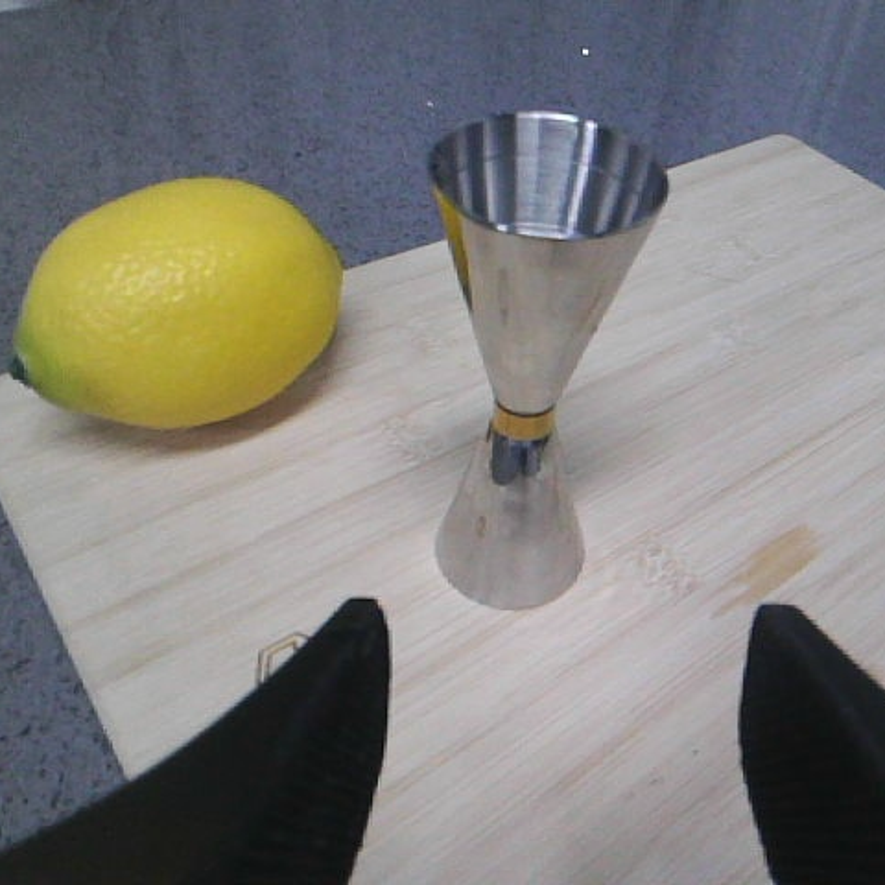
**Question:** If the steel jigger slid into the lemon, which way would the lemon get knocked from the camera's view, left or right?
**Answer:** left

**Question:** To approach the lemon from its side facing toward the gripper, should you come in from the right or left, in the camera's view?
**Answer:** right

